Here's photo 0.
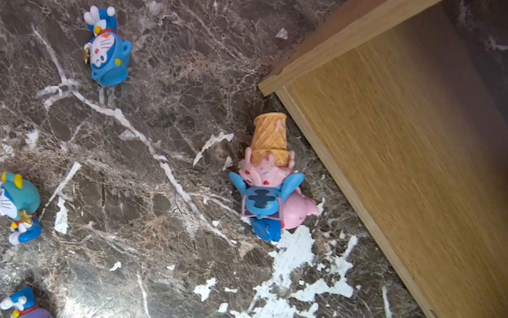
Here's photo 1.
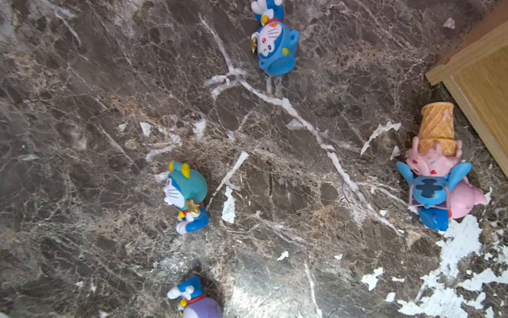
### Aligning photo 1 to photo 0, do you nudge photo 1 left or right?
Left

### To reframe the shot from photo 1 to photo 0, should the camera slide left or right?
Right

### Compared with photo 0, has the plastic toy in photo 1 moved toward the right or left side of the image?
Right

